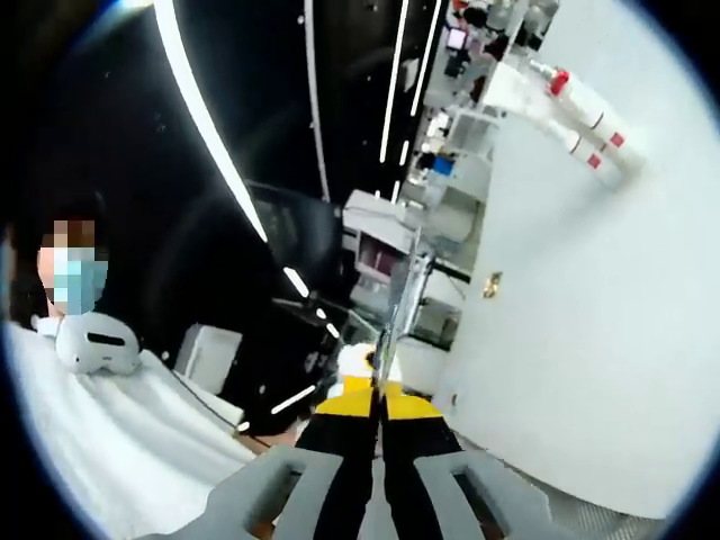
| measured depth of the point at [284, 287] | 364.9 cm |
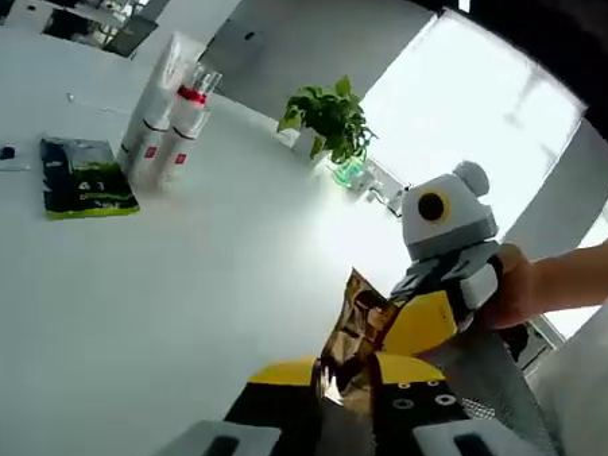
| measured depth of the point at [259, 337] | 25.3 cm |
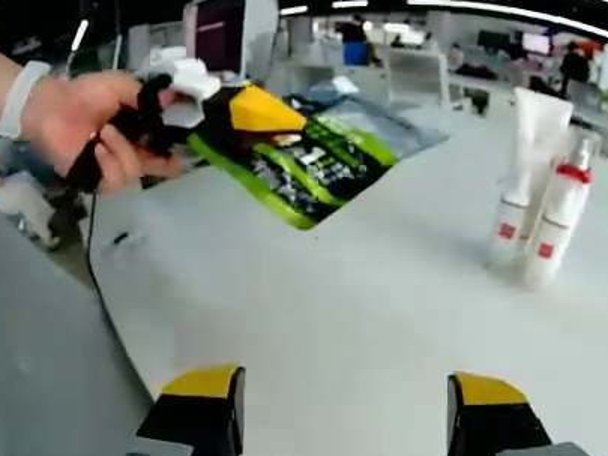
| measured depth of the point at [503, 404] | 7.0 cm |
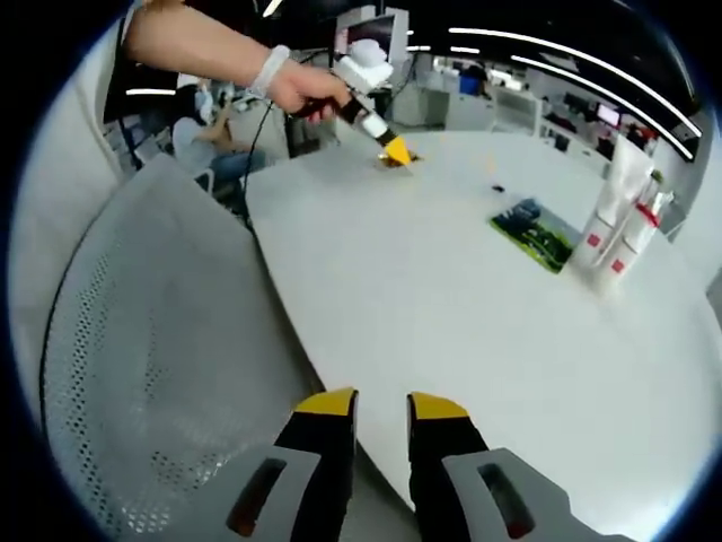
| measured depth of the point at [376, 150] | 44.8 cm |
